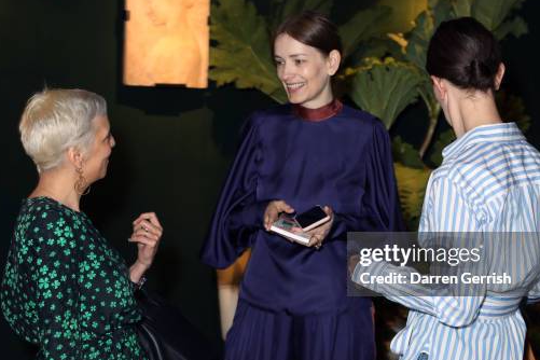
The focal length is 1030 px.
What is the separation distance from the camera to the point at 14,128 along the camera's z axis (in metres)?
4.31

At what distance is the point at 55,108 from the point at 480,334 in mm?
1171

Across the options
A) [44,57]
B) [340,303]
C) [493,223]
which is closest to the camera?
[493,223]

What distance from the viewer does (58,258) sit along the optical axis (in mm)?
2402

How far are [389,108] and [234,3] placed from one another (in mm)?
903

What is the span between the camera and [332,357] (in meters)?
3.38

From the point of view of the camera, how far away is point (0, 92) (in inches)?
168

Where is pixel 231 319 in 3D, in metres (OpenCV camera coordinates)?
(-0.18, 0.65, 4.80)

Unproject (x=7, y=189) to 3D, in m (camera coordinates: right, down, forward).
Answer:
(-1.11, 0.04, 4.34)

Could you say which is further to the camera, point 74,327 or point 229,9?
point 229,9

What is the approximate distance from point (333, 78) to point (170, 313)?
2.38 meters

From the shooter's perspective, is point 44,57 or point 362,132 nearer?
point 362,132

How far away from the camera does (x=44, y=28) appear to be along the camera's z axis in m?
4.40

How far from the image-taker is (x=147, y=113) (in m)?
4.83

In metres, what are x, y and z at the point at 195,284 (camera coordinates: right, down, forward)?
(-0.37, 0.52, 5.14)

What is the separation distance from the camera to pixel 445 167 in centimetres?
229

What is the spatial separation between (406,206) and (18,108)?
1871mm

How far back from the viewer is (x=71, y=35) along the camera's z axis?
4487 millimetres

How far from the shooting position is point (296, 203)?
11.1 ft

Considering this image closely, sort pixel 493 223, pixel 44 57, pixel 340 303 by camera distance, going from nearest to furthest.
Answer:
pixel 493 223, pixel 340 303, pixel 44 57

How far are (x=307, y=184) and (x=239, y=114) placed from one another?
1826 mm

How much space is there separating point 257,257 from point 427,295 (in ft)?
3.84

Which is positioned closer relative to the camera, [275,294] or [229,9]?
[275,294]
